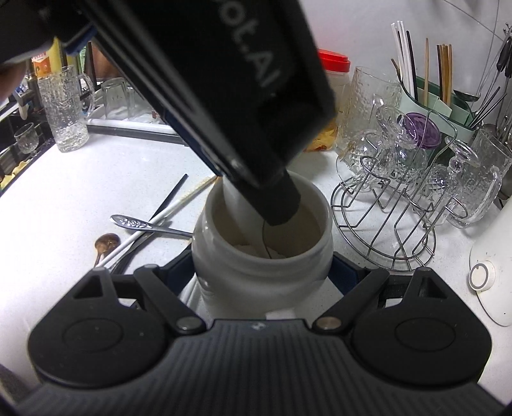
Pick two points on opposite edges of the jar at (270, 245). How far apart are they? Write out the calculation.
True size ≈ 6.4 cm
Opposite edges: (192, 257), (332, 236)
Apparent size = sqrt((332 - 192)^2 + (257 - 236)^2) = 142 px
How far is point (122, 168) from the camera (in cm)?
31.6
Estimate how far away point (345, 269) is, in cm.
10.0
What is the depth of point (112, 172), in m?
0.309
